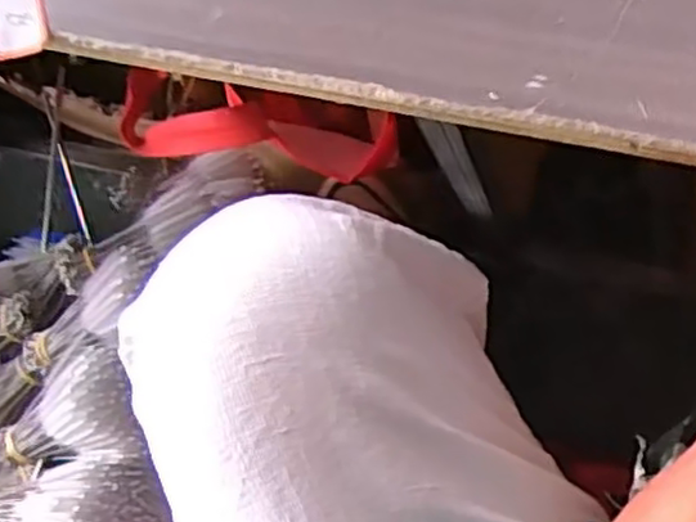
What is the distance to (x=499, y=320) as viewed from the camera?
2.697ft

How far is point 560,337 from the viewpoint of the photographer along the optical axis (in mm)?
857

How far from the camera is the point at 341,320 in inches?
10.56

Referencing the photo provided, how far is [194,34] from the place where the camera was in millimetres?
309

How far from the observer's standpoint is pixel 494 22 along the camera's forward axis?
0.930 feet

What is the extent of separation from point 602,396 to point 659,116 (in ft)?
2.152

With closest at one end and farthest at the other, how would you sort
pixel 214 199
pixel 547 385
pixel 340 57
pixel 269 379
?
pixel 269 379 → pixel 340 57 → pixel 214 199 → pixel 547 385

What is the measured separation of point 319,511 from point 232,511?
1.15 inches

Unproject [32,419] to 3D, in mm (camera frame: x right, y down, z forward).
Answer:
(-224, 114, 604)

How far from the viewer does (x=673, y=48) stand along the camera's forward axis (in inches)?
10.65

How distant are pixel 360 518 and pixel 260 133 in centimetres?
39.4

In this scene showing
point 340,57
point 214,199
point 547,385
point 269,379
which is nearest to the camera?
point 269,379

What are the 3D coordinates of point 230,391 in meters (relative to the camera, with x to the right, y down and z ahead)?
(-0.036, 0.041, 0.260)

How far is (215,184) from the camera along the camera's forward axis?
26.05 inches

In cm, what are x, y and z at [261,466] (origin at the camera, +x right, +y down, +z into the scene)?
(-2.7, 6.4, 26.0)

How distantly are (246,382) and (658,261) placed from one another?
0.737 meters

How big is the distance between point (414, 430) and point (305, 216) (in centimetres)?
8.2

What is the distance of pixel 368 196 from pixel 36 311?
0.271m

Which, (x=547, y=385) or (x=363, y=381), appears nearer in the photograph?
(x=363, y=381)

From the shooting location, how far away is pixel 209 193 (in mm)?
653

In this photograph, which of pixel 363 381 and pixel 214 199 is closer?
pixel 363 381

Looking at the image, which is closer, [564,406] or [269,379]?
[269,379]

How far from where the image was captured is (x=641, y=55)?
0.272 m
